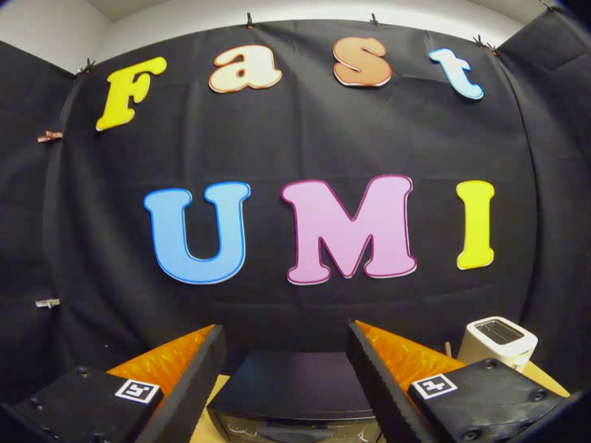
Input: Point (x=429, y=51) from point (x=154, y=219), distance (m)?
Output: About 1.070 m
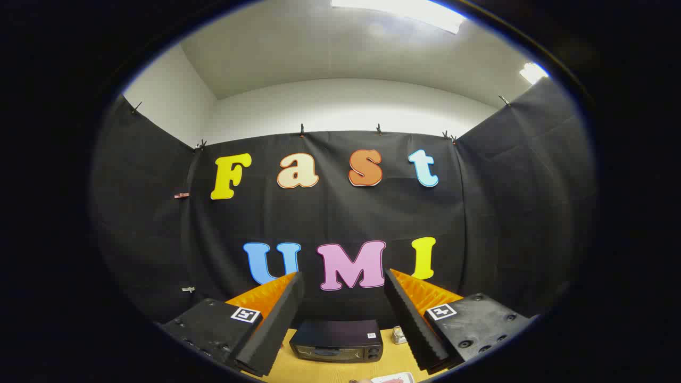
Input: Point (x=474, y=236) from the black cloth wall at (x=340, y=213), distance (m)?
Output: About 0.796 m
